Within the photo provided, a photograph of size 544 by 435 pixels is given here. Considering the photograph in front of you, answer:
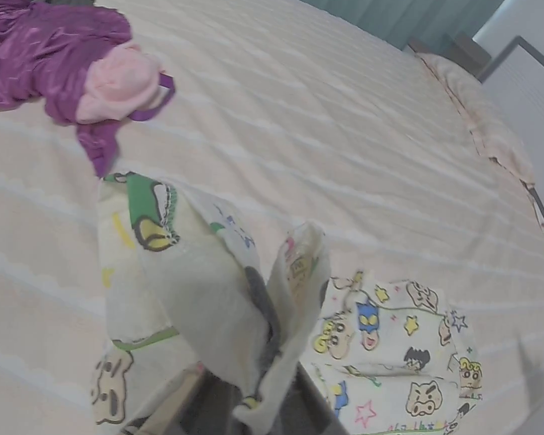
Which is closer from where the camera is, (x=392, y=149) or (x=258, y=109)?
(x=258, y=109)

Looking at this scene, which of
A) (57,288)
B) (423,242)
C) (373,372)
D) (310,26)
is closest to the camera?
(57,288)

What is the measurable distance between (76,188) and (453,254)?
0.57 metres

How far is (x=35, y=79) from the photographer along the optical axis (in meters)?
0.23

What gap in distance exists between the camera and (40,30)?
224mm

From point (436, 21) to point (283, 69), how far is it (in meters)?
1.49

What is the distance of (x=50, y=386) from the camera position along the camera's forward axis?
0.478ft

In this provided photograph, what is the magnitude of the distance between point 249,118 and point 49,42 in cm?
30.9

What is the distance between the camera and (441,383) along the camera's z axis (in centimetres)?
23.2

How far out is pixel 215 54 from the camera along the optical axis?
1.417 feet

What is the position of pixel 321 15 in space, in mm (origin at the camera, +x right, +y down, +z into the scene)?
(216, -818, 876)

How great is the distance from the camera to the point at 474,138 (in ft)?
2.47

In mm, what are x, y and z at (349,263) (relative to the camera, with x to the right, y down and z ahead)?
(96, 57, 315)

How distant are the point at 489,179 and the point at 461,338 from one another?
0.62m

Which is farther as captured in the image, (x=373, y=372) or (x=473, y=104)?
(x=473, y=104)

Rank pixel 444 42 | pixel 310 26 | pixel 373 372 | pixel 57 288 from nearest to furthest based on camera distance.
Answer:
pixel 57 288
pixel 373 372
pixel 310 26
pixel 444 42

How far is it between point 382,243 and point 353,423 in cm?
23.2

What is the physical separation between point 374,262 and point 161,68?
43.4cm

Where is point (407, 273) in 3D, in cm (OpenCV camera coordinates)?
(19.2, 8.1, 34.5)

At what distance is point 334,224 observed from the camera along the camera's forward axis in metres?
0.33

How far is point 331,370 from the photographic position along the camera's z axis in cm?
21.4

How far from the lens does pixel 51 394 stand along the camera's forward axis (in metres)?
0.14

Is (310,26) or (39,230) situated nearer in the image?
(39,230)
